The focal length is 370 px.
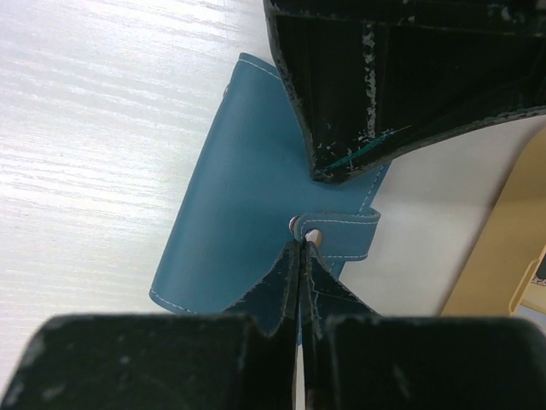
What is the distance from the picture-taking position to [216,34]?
0.494ft

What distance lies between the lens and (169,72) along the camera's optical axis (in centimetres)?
15.1

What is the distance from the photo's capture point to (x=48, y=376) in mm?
32

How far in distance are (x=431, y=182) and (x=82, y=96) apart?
0.157m

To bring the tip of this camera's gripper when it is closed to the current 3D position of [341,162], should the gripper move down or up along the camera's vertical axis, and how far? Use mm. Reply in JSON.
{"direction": "up", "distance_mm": 32}

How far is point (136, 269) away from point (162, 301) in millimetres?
18

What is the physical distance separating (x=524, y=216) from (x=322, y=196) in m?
0.093

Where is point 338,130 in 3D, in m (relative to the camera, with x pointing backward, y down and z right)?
(-0.117, -0.024, 0.021)

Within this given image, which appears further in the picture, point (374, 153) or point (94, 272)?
point (94, 272)

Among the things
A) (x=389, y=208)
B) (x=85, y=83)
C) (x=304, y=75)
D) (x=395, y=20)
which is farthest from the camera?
(x=389, y=208)

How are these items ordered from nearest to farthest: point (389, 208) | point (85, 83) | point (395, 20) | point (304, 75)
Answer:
point (395, 20), point (304, 75), point (85, 83), point (389, 208)

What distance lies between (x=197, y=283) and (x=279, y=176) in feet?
0.182

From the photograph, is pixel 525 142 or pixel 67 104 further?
pixel 525 142

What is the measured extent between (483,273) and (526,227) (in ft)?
0.096

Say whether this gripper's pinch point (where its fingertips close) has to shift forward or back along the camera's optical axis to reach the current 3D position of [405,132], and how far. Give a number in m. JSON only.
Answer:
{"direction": "back", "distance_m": 0.042}

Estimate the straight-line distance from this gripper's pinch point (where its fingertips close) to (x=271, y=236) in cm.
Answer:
1.3

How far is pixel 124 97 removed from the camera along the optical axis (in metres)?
0.150

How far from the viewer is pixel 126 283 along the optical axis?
0.164m

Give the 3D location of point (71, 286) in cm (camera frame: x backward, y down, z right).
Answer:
(-16.1, 3.4, -8.4)

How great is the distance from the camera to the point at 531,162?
0.539 feet

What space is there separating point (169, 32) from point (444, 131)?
11.2 cm

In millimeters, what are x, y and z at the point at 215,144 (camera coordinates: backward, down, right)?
(-150, -24, -23)

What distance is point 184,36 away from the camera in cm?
14.9

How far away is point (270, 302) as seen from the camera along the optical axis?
0.279 feet

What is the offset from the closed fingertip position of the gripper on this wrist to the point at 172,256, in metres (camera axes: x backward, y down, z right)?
(-0.005, 0.004, -0.052)

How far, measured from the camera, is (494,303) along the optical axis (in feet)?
0.507
